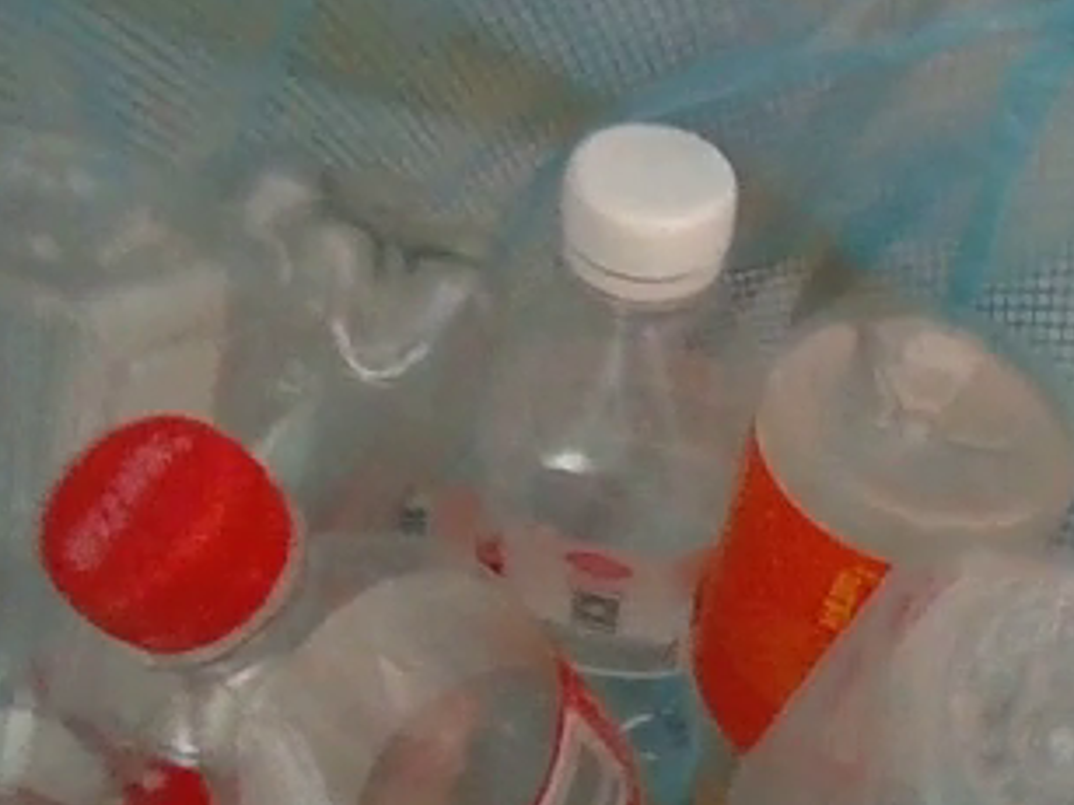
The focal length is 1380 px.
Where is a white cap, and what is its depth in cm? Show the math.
Location: (648, 204)
Edge pixels: (561, 201), (734, 225)
Size in the image = √((734 − 561)² + (225 − 201)²) = 175 px
Physical size ≈ 3.3 cm
Depth = focal length × physical size ÷ size in the image = 1380 × 3.3 ÷ 175 = 26.0 cm
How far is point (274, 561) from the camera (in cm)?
18.5
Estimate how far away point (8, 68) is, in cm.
21.4
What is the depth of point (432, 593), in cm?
25.5
